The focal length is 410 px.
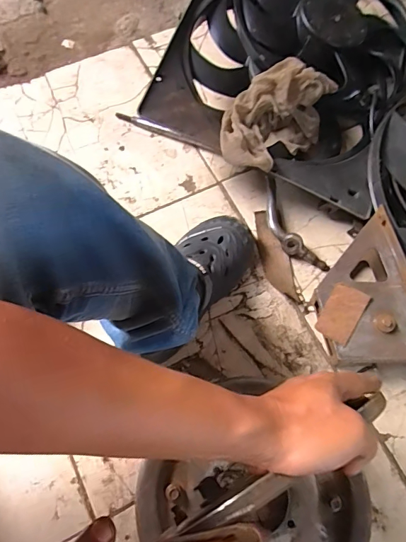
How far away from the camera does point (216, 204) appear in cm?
72.1

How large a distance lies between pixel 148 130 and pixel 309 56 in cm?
31.4

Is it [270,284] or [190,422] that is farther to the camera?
[270,284]

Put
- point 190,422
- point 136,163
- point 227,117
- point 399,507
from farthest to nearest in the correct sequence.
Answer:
point 136,163
point 227,117
point 399,507
point 190,422

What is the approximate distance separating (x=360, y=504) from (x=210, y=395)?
40.1 cm

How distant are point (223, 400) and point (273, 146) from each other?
535 millimetres

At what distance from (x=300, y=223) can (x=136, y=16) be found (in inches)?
22.21

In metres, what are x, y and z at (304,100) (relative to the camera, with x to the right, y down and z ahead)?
(0.163, -0.273, 0.650)

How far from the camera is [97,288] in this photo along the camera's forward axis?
360mm

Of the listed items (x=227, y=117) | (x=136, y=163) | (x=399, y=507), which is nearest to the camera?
(x=399, y=507)

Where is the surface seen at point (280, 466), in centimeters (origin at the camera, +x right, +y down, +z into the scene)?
(5.1, 12.8, 26.6)

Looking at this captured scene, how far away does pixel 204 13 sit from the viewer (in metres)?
0.709

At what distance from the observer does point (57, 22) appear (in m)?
0.837

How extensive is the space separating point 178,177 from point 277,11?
337mm

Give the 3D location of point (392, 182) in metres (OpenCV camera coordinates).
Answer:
(0.304, -0.142, 0.652)

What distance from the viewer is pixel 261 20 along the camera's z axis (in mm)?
711

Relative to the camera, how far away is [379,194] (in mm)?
627

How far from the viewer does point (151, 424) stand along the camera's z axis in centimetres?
23.1

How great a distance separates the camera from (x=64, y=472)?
56.2cm

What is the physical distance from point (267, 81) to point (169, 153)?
8.48 inches

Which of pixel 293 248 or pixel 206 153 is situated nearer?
pixel 293 248

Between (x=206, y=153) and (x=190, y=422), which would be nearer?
(x=190, y=422)

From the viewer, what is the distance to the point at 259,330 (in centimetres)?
64.6
